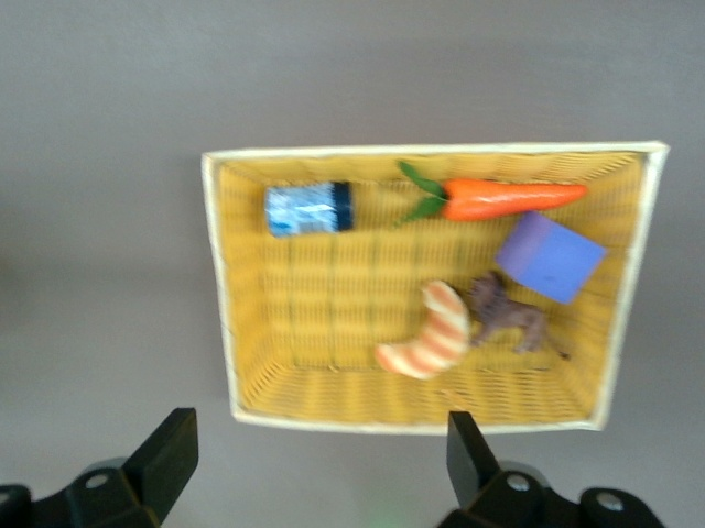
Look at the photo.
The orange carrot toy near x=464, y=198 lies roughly 282mm from the fingertips.
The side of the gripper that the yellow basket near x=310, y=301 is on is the left.
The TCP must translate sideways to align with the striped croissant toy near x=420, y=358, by 83mm to the right.
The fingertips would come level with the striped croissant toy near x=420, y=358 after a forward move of 282mm.
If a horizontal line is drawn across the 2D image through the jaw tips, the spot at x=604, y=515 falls below it.
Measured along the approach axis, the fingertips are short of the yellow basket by 305mm.
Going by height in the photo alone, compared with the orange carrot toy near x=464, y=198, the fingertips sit lower.
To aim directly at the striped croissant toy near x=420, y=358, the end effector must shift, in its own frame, down.
